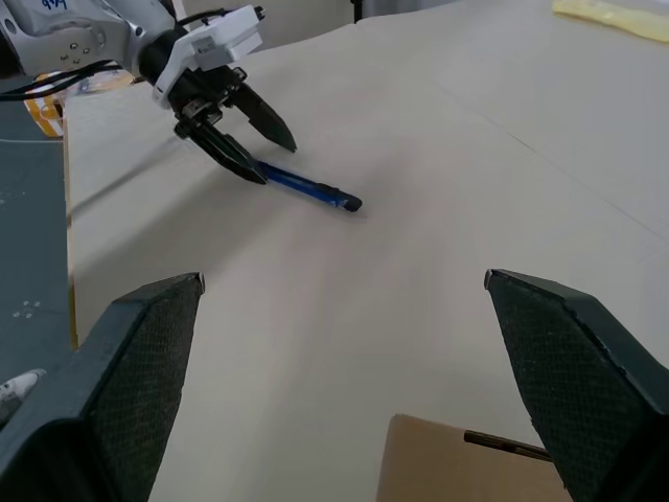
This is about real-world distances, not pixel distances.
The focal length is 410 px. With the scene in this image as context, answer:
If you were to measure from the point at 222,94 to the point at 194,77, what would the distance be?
0.025m

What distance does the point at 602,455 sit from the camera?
6.3cm

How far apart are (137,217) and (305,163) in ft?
0.506

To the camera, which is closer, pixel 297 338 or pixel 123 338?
pixel 123 338

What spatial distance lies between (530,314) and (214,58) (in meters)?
0.291

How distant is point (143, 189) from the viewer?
1.237ft

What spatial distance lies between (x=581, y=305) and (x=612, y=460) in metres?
0.025

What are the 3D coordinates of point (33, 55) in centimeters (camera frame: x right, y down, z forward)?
(-20.5, -13.4, 28.4)

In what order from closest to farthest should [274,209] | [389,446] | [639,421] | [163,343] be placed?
[639,421] → [163,343] → [389,446] → [274,209]

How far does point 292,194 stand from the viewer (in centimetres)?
35.2

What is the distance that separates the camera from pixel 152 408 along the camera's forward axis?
0.071 metres

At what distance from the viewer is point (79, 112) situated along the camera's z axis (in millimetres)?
494

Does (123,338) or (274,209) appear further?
(274,209)

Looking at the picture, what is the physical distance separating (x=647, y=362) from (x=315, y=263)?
24.3 cm

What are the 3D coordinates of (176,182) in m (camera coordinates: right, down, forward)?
(-0.140, -0.061, 0.379)

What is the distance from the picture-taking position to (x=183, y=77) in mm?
317

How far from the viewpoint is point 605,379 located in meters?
0.062

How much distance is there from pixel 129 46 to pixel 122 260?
170mm

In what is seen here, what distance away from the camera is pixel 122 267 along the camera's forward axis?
31.2cm

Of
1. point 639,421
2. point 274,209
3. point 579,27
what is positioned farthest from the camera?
point 579,27

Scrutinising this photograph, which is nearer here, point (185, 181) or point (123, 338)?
point (123, 338)

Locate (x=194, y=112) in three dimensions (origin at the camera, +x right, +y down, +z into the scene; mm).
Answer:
(-106, -108, 326)

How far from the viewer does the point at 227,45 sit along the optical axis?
289mm
